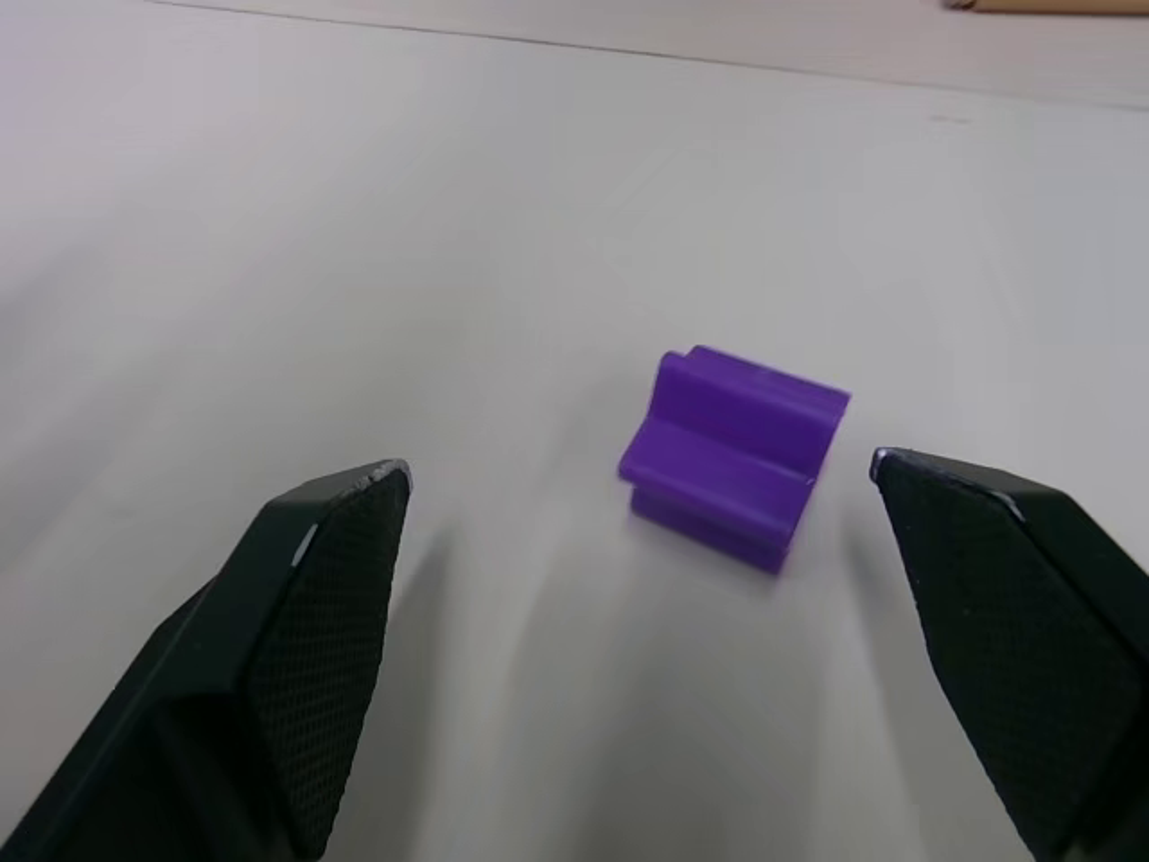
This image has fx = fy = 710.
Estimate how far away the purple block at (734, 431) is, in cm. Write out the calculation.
Real size ≈ 3.2 cm
Edges: (691, 538), (761, 366)
Apparent size = √((761 - 691)² + (538 - 366)²) = 186 px
Distance from the camera = focal length · real size / apparent size = 710 · 3.2 / 186 = 12.2 cm
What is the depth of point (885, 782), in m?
0.10
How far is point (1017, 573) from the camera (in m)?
0.07
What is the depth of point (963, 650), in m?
0.08
